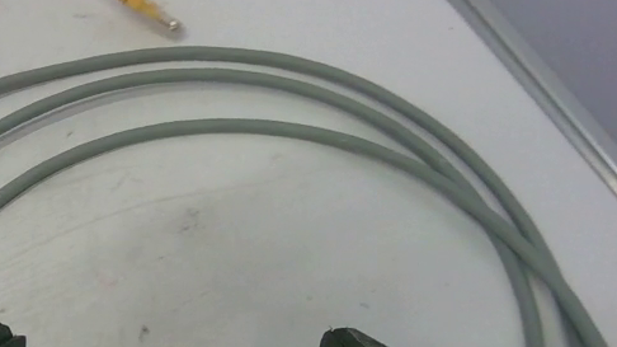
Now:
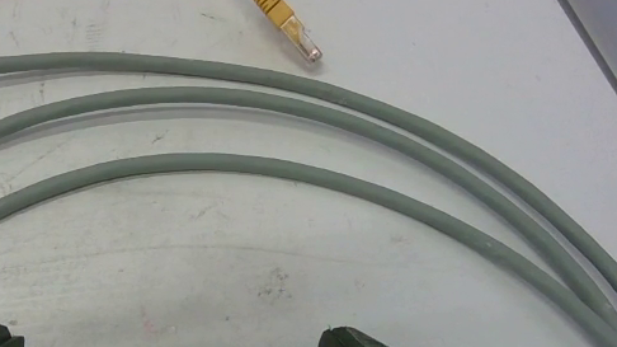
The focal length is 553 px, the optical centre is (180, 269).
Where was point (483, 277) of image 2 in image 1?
[348, 166]
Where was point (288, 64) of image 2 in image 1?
[157, 38]
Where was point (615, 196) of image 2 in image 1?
[441, 68]
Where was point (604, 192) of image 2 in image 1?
[432, 68]
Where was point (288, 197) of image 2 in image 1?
[184, 150]
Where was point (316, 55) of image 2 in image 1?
[175, 25]
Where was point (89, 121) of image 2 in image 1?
[11, 137]
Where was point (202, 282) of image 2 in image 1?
[134, 237]
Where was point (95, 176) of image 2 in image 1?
[29, 180]
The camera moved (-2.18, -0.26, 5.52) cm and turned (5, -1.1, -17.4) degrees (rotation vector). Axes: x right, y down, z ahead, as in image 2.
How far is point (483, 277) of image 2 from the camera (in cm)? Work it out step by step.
In image 1: (348, 166)
Lens distortion: small
Without the rotation = (348, 166) rotated by (-5, 1.1, 17.4) degrees = (374, 270)
Parallax in x = 374 - 483 = -109 px
Pixels from centre = 374 - 180 = 194 px
Depth = (focal length * move right - pixels from centre * move ahead) / parallax = (553 * (-2.18) - 194 * 5.52) / (-109) = (-1205.54 - 1070.88) / (-109) = -2276.42 / (-109) = 20.9 cm
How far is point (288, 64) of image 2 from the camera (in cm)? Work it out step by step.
In image 1: (157, 38)
Lens distortion: small
Without the rotation = (157, 38) rotated by (-5, 1.1, 17.4) degrees = (229, 97)
Parallax in x = 229 - 288 = -59 px
Pixels from centre = 229 - 180 = 49 px
Depth = (focal length * move right - pixels from centre * move ahead) / parallax = (553 * (-2.18) - 49 * 5.52) / (-59) = (-1205.54 - 270.48) / (-59) = -1476.02 / (-59) = 25.0 cm
